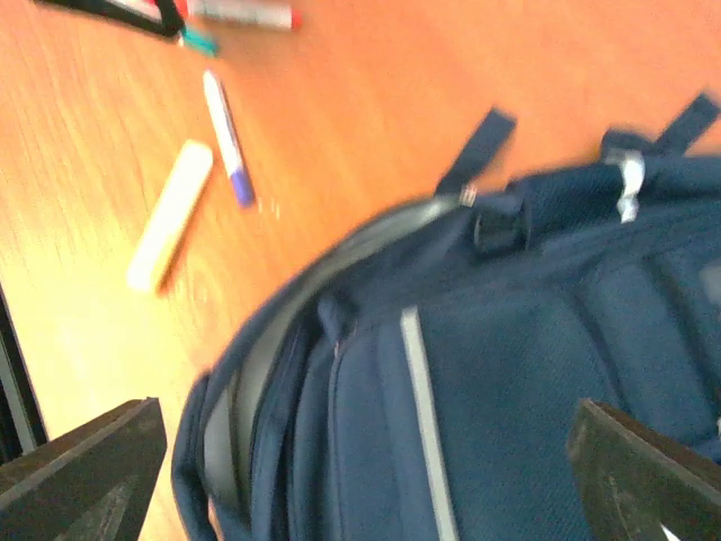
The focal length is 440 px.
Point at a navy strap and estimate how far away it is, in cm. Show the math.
Pixel: (497, 126)
Edges: (463, 147), (487, 165)
Span in pixels = √((487 − 463)² + (165 − 147)²) = 30 px
Physical span ≈ 2.4 cm
Depth = focal length × physical span ÷ span in pixels = 440 × 2.4 ÷ 30 = 35.2 cm
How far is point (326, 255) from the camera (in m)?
0.29
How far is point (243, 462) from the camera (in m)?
0.25
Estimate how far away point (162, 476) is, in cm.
29.6
